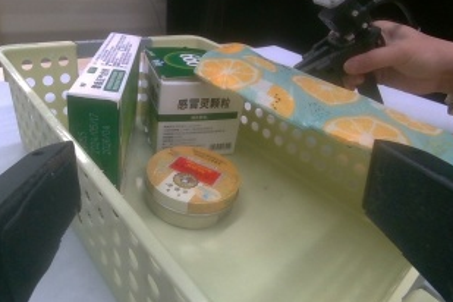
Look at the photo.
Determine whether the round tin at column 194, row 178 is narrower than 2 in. Nope.
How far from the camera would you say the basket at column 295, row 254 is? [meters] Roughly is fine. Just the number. 0.21
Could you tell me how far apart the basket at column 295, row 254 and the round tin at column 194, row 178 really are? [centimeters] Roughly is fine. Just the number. 9
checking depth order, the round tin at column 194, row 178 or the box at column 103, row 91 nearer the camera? box
